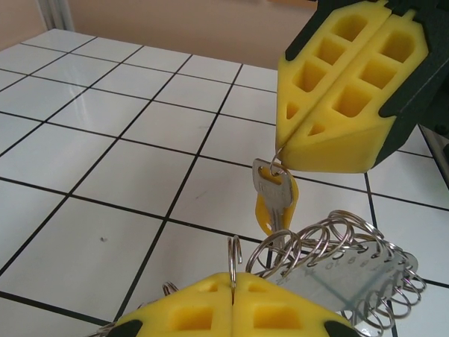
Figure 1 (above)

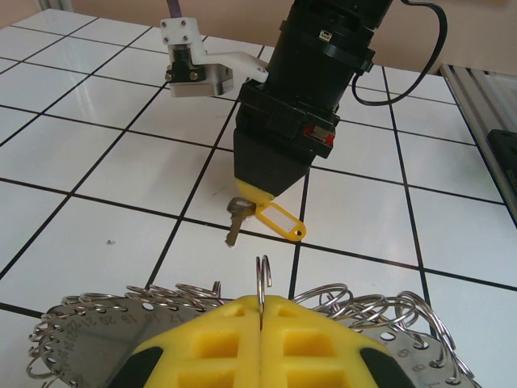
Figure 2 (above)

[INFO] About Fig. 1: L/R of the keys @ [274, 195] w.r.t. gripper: right
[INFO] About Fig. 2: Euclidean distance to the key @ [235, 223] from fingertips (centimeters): 17.8
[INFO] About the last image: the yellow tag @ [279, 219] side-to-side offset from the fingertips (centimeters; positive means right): 1.7
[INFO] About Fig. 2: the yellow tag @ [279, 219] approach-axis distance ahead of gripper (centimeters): 17.0
